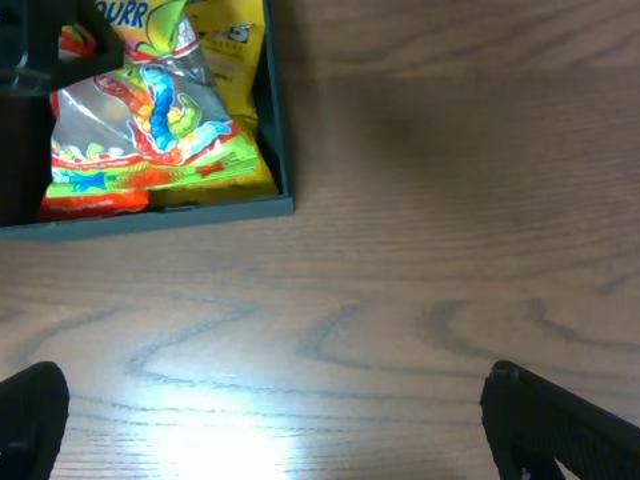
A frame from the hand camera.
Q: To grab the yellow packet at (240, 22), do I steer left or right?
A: left
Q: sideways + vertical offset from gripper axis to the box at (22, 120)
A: left 18.7 cm, up 1.8 cm
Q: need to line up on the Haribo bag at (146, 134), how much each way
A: left 7.7 cm, up 2.0 cm
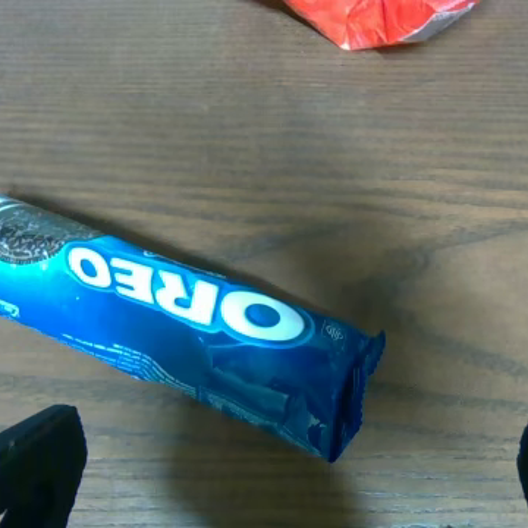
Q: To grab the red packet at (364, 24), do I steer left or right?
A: right
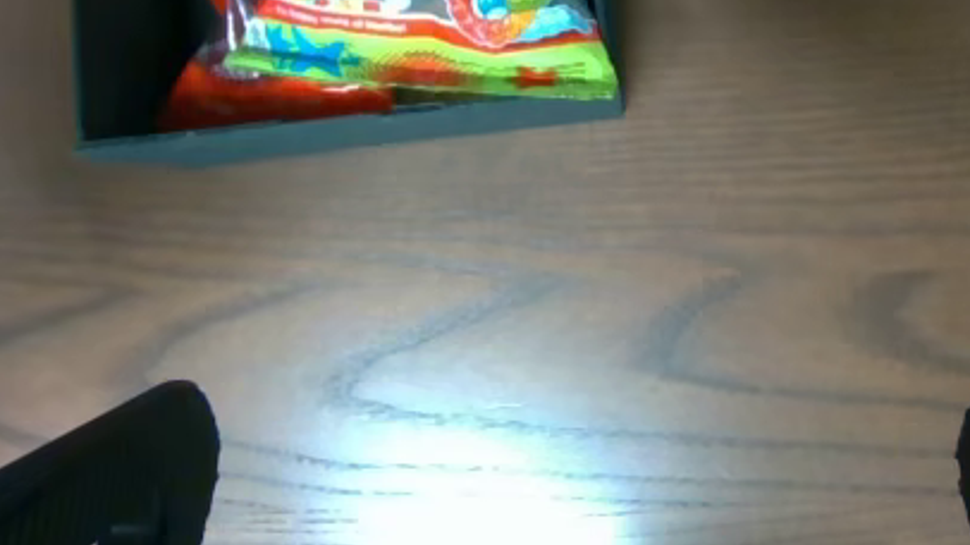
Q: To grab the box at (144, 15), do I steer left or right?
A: left
